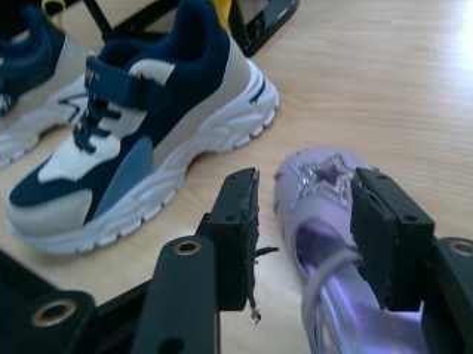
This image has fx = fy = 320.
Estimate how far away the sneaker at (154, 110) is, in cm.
21.7
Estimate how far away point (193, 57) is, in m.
0.259
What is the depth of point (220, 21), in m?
0.236
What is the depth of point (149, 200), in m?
0.233
